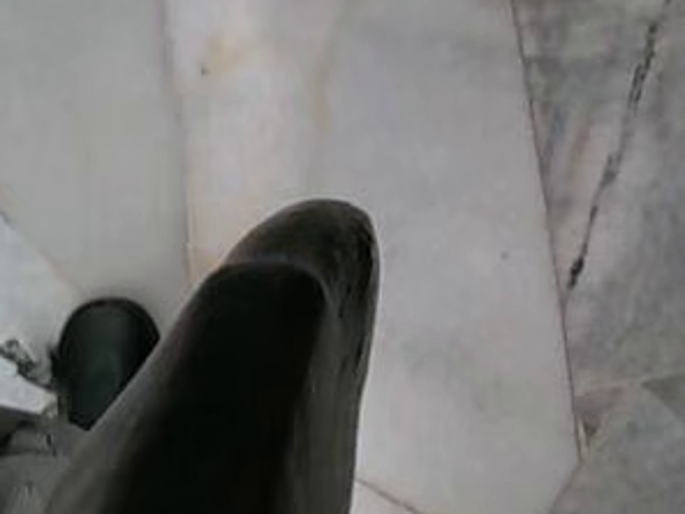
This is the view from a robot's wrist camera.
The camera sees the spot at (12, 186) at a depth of 65.4 centimetres.
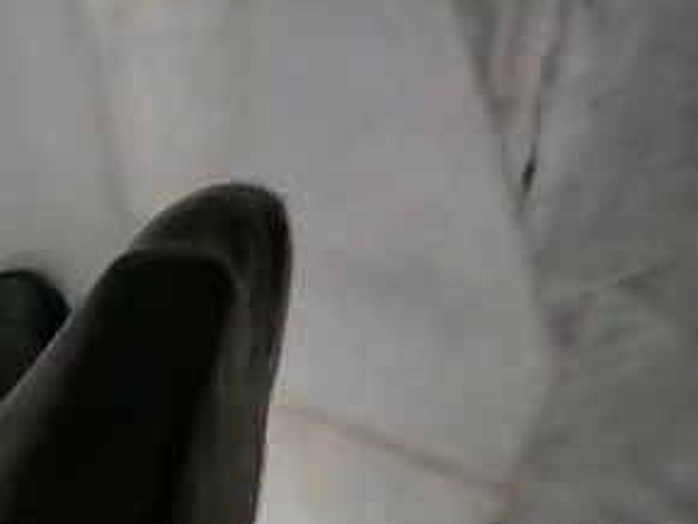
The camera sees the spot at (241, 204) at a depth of 9.1 centimetres.
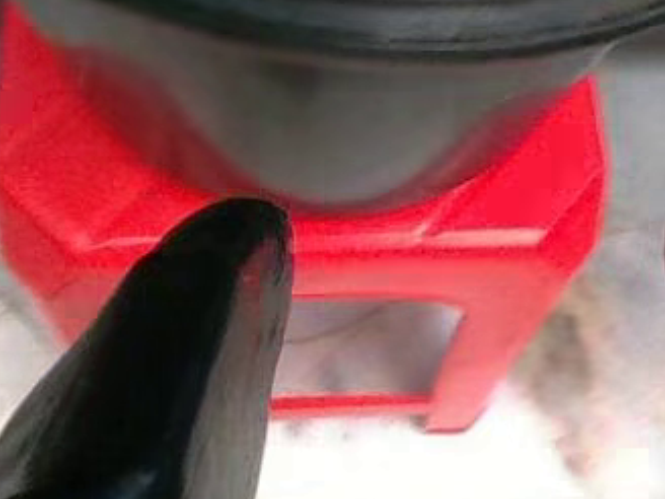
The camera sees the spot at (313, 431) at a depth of 74.1 centimetres.
